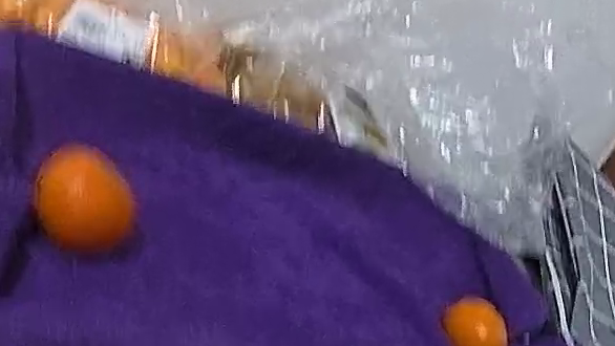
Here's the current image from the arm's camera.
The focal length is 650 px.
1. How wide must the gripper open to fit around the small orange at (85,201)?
3.9 centimetres
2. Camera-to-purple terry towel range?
33.3 centimetres
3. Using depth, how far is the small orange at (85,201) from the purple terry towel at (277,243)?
12.6 centimetres
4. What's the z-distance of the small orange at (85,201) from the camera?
23.3 centimetres
